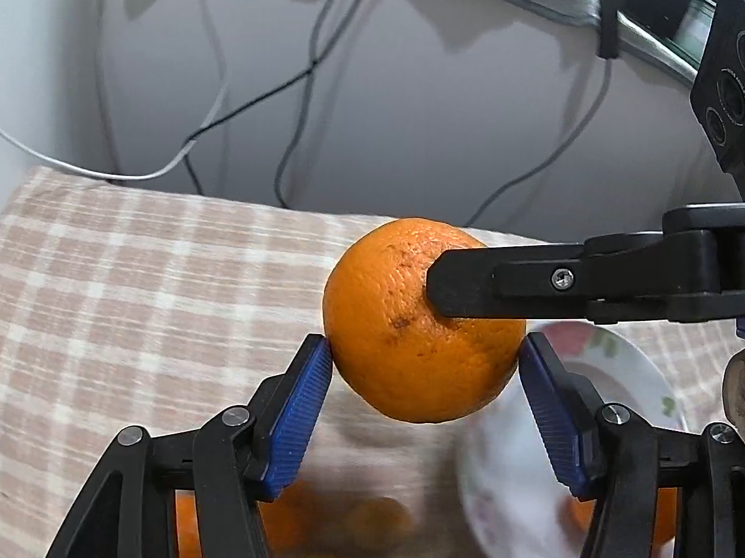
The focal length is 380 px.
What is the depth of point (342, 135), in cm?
39.0
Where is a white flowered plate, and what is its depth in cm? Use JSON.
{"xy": [514, 502], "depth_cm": 16.5}
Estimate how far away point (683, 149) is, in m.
0.465
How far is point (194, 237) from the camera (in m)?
0.207
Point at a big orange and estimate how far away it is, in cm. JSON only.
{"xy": [418, 365], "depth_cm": 10.6}
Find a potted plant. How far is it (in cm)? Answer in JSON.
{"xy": [691, 37], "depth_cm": 42.3}
